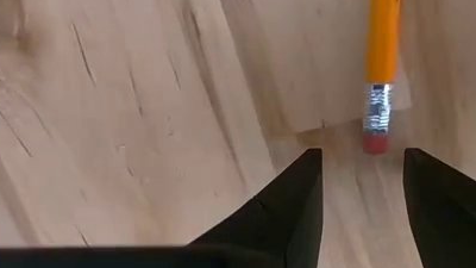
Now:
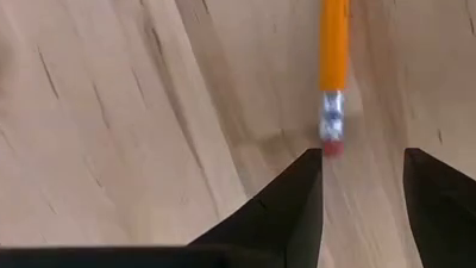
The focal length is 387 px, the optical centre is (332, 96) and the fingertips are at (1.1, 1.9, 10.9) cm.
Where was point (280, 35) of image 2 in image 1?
[325, 22]
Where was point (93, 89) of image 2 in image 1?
[128, 73]
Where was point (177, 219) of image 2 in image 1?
[209, 212]
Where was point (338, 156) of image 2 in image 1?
[382, 153]
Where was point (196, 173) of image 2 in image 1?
[231, 165]
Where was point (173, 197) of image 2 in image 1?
[205, 188]
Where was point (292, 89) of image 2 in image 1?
[335, 80]
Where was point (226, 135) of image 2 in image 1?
[263, 125]
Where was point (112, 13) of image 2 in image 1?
out of view
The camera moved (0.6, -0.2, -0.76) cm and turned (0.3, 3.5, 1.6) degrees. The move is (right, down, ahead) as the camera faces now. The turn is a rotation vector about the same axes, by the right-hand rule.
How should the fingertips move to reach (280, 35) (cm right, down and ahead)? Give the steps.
Same point in image 1: (325, 22)
Lens distortion: small
Without the rotation = (325, 22) rotated by (-0.3, -3.5, -1.6) degrees = (299, 24)
Disparity in x = 299 − 280 = 19 px
Pixels from centre = 299 − 332 = -33 px
Depth = (focal length × move right − pixels from centre × move ahead) ÷ disparity = (387 × 0.6 − (-33) × (-0.76)) ÷ 19 = (232.2 − 25.08) ÷ 19 = 207.12 ÷ 19 = 10.9 cm
Right of the camera = (x − centre x) × depth ÷ focal length = (280 − 332) × 10.9 ÷ 387 = -1.5 cm
Down from the camera = (y − centre y) × depth ÷ focal length = (35 − 96) × 10.9 ÷ 387 = -1.7 cm
From the fingertips = (right, down, depth) − fingertips = (-1.5, -1.7, 10.9) − (1.1, 1.9, 10.9) = (-2.6, -3.6, 0.0) cm
If I closed now, would that point be between the fingertips? no
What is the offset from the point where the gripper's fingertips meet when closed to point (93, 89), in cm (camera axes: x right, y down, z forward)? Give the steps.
Same point in image 1: (128, 73)
Lens distortion: small
Without the rotation = (128, 73) rotated by (-0.3, -3.5, -1.6) degrees = (96, 80)
Disparity in y = 80 − 89 = -9 px, too small to triangulate
Estimated depth ≈ 11.5 cm
Right of the camera = (x − centre x) × depth ÷ focal length = (93 − 332) × 11.5 ÷ 387 = -7.1 cm
Down from the camera = (y − centre y) × depth ÷ focal length = (89 − 96) × 11.5 ÷ 387 = -0.2 cm
From the fingertips = (right, down, depth) − fingertips = (-7.1, -0.2, 11.5) − (1.1, 1.9, 10.9) = (-8.2, -2.1, 0.6) cm
If I closed now, would that point be between the fingertips? no
